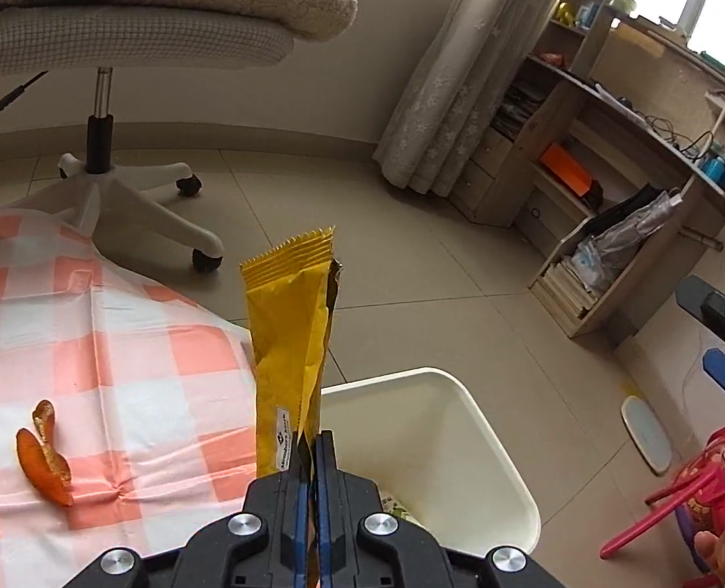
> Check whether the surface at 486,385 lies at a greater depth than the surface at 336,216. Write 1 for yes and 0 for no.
0
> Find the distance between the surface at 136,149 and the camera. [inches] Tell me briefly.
Somewhere near 42 inches.
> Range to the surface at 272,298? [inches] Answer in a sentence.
It's 5 inches away.
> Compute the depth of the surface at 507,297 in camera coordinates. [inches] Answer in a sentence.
I'd estimate 48 inches.
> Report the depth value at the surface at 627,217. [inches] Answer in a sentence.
The depth is 40 inches.
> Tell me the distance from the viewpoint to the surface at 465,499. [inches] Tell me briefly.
16 inches.
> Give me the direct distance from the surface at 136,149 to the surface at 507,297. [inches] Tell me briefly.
49 inches or so.
